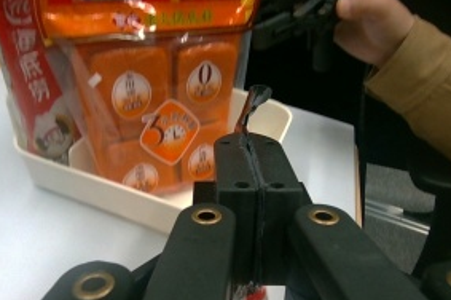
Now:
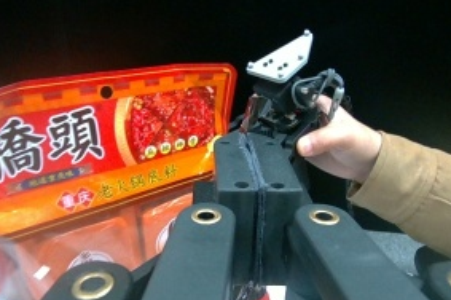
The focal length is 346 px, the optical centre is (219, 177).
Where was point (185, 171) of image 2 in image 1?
[219, 19]
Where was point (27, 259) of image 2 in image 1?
[84, 65]
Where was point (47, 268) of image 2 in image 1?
[98, 77]
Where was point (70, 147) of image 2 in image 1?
out of view
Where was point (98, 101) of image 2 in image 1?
out of view
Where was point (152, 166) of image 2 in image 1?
[192, 7]
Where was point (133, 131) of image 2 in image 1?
out of view
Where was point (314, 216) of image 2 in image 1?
on the gripper
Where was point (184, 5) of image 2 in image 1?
out of view
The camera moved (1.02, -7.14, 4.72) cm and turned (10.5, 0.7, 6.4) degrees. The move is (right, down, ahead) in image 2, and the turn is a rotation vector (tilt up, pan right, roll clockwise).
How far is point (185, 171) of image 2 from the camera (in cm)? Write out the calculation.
In image 1: (219, 19)
Lens distortion: small
With the camera's turn undone = (219, 19) rotated by (-10.5, -0.7, -6.4) degrees = (202, 91)
Shift in y = 91 − 171 = -80 px
Pixels from centre = 91 − 177 = -86 px
Depth = (focal length × move down − pixels from centre × move ahead) / shift = (346 × (-7.14) − (-86) × 4.72) / (-80) = (-2470.44 − (-405.92)) / (-80) = -2064.52 / (-80) = 25.8 cm
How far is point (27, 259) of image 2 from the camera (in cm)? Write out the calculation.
In image 1: (84, 65)
Lens distortion: small
With the camera's turn undone = (84, 65) rotated by (-10.5, -0.7, -6.4) degrees = (76, 147)
Shift in y = 147 − 259 = -112 px
Pixels from centre = 147 − 177 = -30 px
Depth = (focal length × move down − pixels from centre × move ahead) / shift = (346 × (-7.14) − (-30) × 4.72) / (-112) = (-2470.44 − (-141.6)) / (-112) = -2328.84 / (-112) = 20.8 cm
